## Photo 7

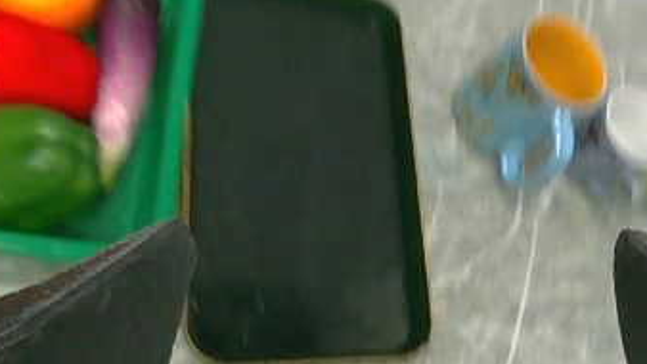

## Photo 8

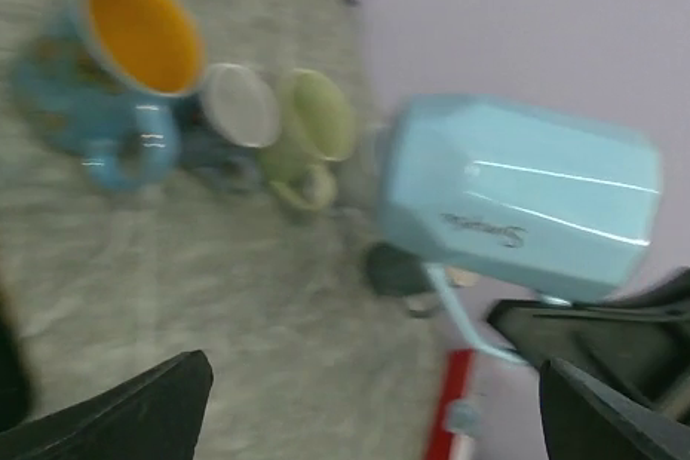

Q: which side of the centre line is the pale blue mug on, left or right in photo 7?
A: right
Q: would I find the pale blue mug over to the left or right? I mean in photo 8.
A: left
